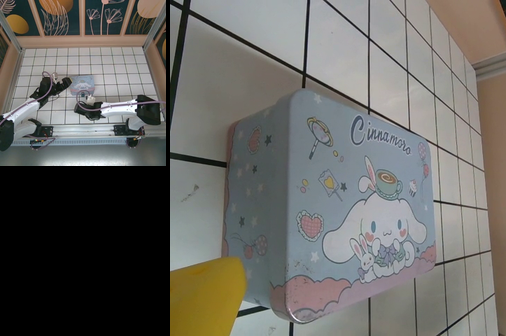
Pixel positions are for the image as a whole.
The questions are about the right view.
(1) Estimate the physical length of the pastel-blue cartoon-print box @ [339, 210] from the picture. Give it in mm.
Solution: I make the pastel-blue cartoon-print box @ [339, 210] about 180mm.
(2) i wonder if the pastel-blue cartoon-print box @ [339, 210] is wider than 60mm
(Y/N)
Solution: Y.
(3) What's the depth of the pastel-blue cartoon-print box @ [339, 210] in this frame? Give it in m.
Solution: 0.171m, roughly.
